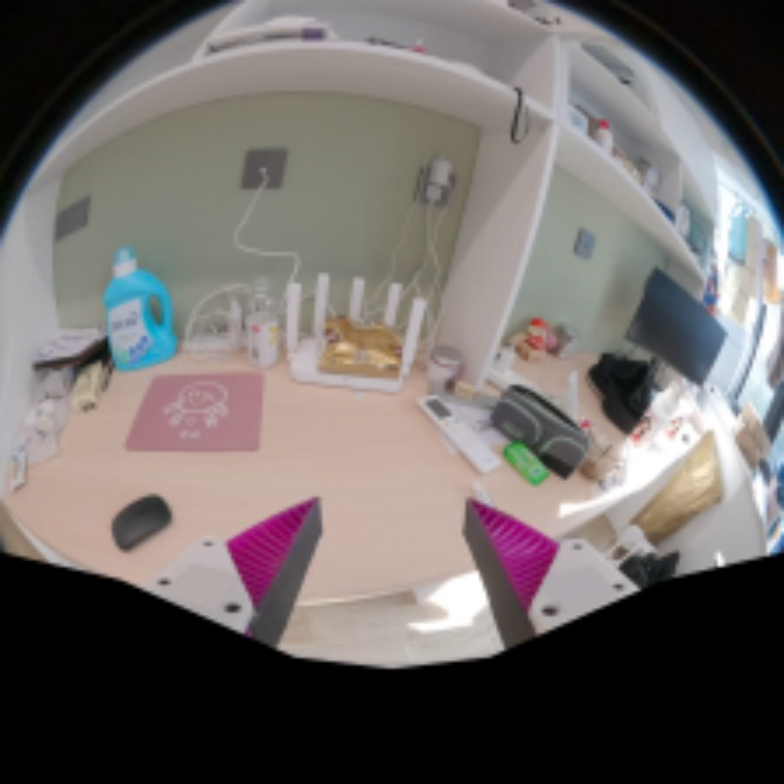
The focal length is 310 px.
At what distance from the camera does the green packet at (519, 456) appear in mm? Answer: 502 mm
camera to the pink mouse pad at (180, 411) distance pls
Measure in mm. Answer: 454 mm
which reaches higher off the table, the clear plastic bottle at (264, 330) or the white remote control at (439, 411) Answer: the clear plastic bottle
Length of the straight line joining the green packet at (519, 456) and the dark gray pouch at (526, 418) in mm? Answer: 70 mm
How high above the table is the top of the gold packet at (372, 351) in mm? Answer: 115 mm
